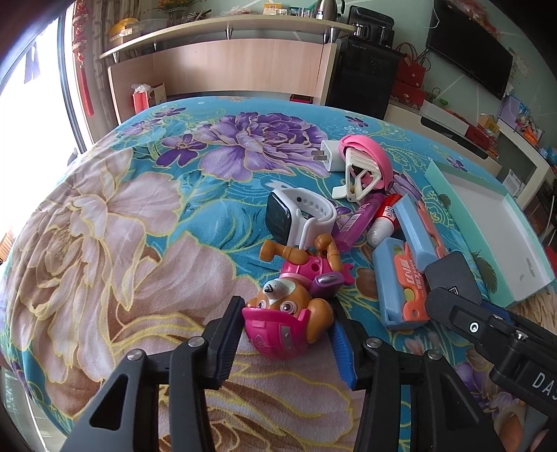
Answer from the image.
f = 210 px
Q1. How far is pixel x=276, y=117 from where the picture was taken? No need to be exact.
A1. roughly 315 mm

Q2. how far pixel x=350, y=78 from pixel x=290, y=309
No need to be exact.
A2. roughly 1323 mm

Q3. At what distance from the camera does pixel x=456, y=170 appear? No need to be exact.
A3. roughly 248 mm

